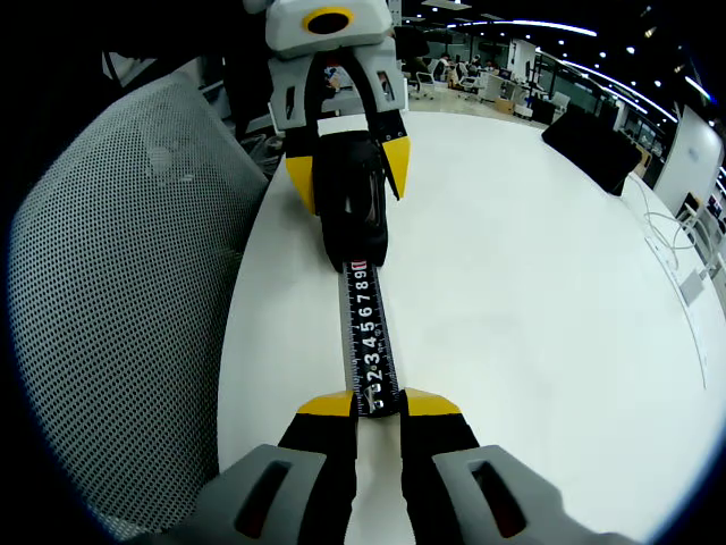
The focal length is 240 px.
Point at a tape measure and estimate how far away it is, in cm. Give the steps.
Location: (371, 358)
Edges: (349, 342), (387, 335)
Apparent span = sqrt((387 - 349)^2 + (342 - 335)^2) = 39 px
True span ≈ 2.2 cm
Depth = focal length * true span / apparent span = 240 * 2.2 / 39 = 13.5 cm
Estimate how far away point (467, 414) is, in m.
0.115
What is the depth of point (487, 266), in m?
0.176
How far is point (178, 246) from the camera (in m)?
0.150
